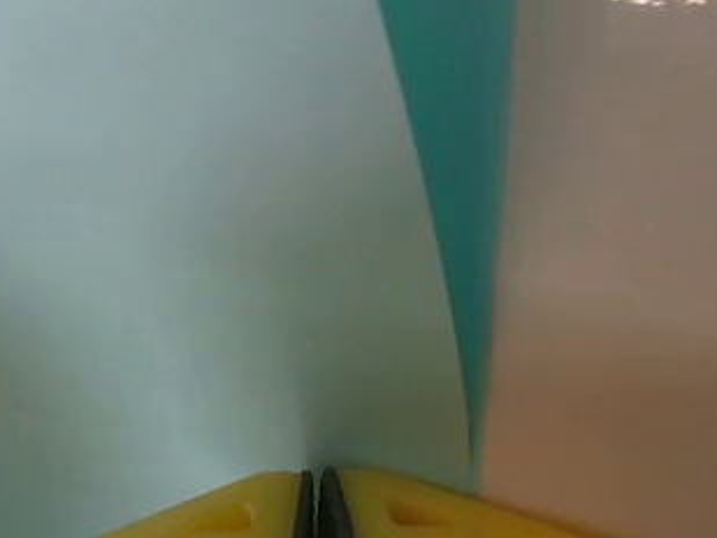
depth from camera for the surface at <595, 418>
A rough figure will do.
7 cm

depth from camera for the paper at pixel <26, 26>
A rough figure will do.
10 cm

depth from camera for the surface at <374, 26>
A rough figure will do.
7 cm

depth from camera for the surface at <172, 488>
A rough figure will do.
11 cm

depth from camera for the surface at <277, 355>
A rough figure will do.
9 cm

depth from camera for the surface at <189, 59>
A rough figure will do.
9 cm

